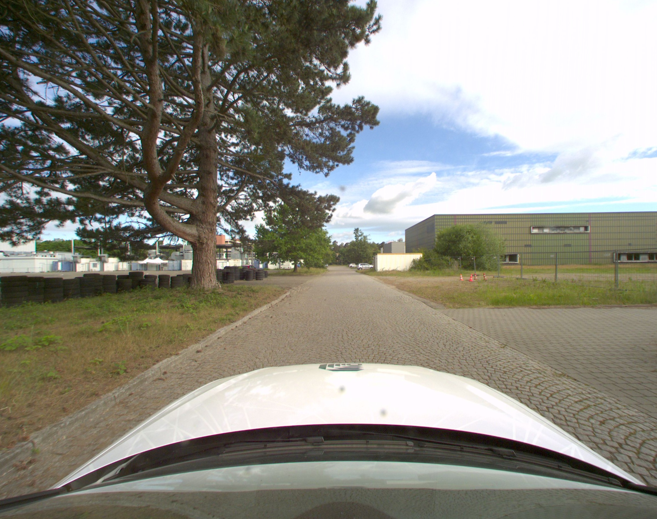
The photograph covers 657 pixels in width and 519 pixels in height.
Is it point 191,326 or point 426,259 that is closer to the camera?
point 191,326

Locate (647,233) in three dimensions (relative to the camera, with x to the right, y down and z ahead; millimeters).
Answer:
(59406, -4834, 47393)

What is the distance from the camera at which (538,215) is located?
4841 centimetres

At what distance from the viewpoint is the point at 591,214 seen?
48.0 meters

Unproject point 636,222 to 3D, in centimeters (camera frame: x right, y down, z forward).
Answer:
(5736, -675, 4753)

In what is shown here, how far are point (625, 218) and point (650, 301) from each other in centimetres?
6003

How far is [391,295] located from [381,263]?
78.7 ft

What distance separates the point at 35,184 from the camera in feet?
22.9

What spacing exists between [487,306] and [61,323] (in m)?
11.7

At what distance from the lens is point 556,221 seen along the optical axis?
4824 cm

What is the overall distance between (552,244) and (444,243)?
28.2m

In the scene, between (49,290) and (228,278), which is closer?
(49,290)

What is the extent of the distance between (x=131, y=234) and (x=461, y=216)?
165ft

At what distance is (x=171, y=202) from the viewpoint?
10.8 m

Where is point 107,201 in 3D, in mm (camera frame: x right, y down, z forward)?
(-7160, -1864, 8854)

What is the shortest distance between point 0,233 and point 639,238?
79.2 metres

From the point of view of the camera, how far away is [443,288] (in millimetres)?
14983

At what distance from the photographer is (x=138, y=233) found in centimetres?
1217

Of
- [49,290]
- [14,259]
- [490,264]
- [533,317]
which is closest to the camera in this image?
[533,317]

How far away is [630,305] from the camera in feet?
27.0

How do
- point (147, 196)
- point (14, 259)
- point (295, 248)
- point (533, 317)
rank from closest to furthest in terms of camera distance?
1. point (533, 317)
2. point (147, 196)
3. point (295, 248)
4. point (14, 259)

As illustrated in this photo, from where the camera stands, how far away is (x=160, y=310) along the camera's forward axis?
24.4ft
